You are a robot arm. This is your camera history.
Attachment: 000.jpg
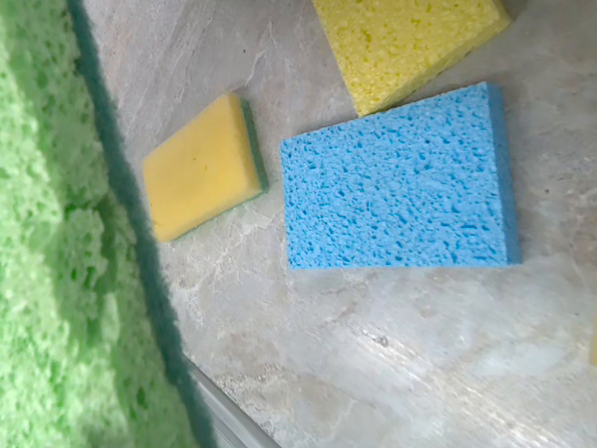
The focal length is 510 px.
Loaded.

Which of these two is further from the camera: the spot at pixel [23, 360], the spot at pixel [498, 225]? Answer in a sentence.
Of the spot at pixel [23, 360] and the spot at pixel [498, 225], the more distant from the viewpoint is the spot at pixel [498, 225].
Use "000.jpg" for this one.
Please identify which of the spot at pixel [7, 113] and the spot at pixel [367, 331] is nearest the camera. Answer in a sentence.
Of the spot at pixel [7, 113] and the spot at pixel [367, 331], the shallower in depth is the spot at pixel [7, 113].
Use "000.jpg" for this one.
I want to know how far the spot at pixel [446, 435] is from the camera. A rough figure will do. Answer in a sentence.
The depth at the spot at pixel [446, 435] is 28 centimeters.
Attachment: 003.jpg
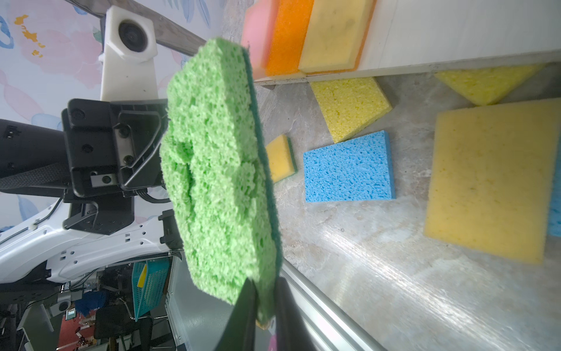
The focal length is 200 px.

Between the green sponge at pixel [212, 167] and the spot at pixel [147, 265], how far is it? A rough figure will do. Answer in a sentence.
Going straight from the spot at pixel [147, 265] to the green sponge at pixel [212, 167] covers 97 centimeters.
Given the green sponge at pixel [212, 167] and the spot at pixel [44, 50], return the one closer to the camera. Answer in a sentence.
Comparing how far the green sponge at pixel [212, 167] and the spot at pixel [44, 50] are from the camera, the nearer is the green sponge at pixel [212, 167].
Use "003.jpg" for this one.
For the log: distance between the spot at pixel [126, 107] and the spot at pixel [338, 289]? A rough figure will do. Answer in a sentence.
The segment joining the spot at pixel [126, 107] and the spot at pixel [338, 289] has a length of 32 centimeters.
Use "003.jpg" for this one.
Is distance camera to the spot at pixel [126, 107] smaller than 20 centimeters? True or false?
true
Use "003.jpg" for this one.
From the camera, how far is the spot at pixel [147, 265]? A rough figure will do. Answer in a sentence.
The distance between the lens and the spot at pixel [147, 265] is 85 centimeters.
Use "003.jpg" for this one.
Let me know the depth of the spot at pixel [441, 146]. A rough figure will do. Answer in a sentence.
The spot at pixel [441, 146] is at a depth of 19 centimeters.
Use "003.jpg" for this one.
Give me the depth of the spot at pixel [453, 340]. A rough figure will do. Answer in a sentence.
Seen from the camera, the spot at pixel [453, 340] lies at a depth of 19 centimeters.
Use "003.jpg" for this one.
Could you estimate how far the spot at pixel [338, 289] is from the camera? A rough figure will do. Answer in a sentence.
The estimated depth of the spot at pixel [338, 289] from the camera is 28 centimeters.
